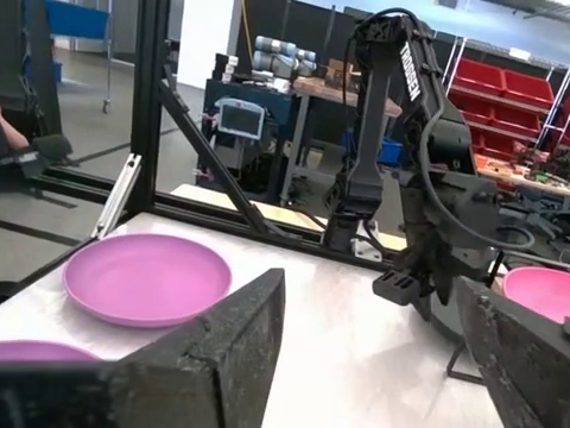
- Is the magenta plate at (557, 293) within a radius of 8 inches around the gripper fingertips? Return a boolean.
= False
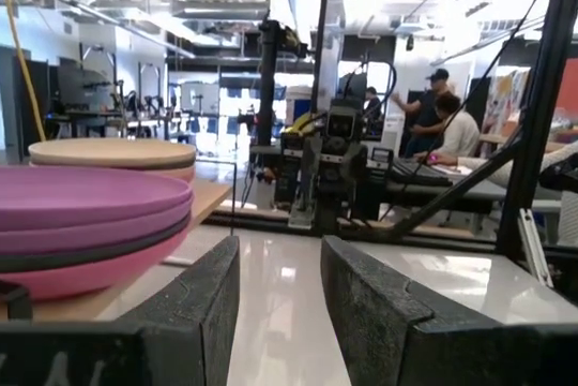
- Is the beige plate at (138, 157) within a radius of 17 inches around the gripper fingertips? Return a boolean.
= True
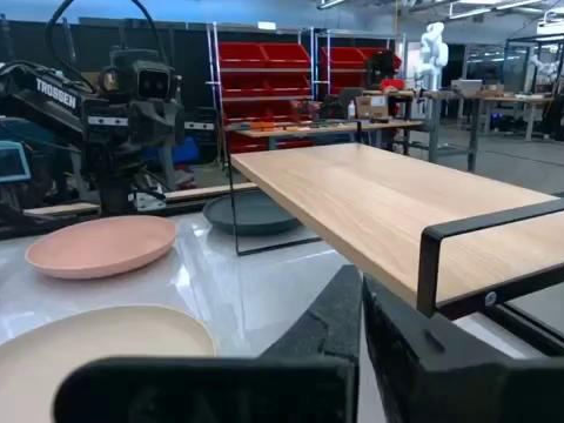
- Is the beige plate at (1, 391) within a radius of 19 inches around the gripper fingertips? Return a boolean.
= True
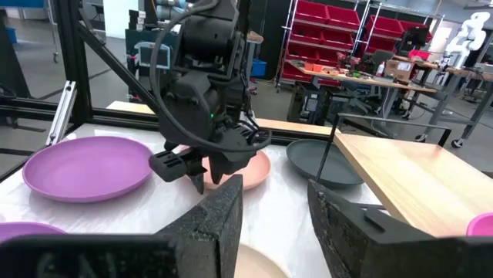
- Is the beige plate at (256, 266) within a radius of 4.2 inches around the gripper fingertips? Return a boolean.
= False
